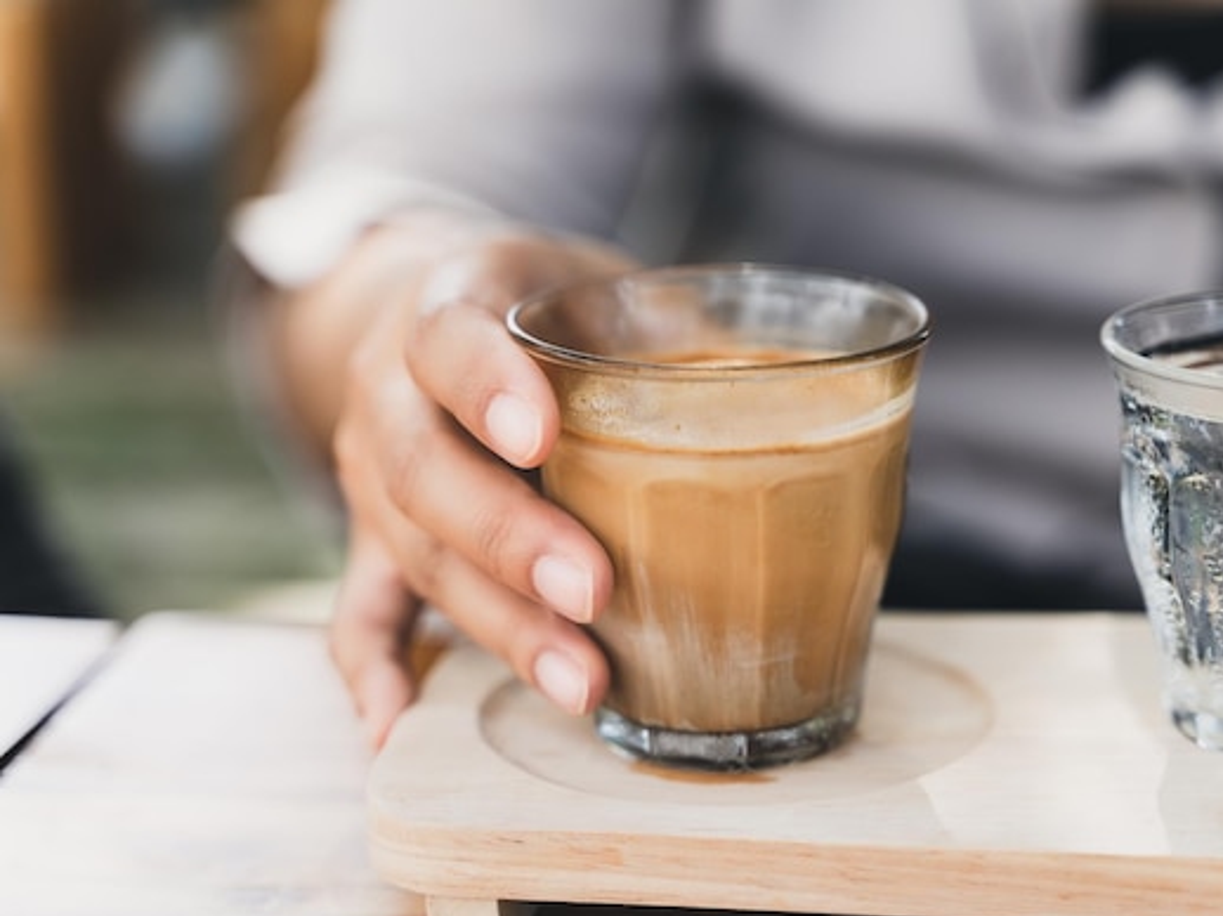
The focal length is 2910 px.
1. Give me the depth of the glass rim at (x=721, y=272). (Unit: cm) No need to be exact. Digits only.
59
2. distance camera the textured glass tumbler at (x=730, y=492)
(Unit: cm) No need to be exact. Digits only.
53
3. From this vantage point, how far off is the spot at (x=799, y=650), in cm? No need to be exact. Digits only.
54
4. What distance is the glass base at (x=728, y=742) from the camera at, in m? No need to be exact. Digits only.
0.54
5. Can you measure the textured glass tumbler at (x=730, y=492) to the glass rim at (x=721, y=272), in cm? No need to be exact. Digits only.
8
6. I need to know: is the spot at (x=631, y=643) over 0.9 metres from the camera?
No.
